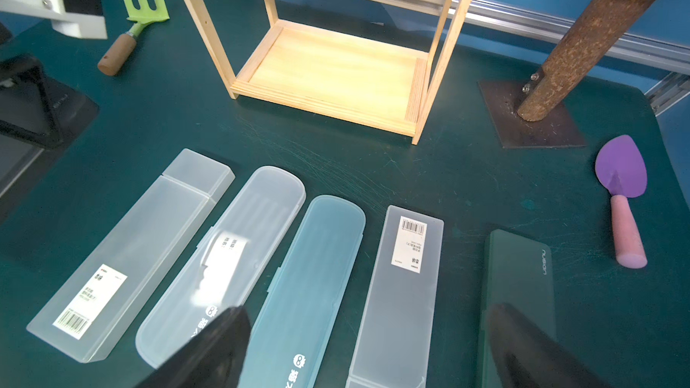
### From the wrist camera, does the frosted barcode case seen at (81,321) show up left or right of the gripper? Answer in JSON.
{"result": "left"}

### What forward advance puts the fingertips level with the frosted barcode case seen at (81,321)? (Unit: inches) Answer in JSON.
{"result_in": 4.1}

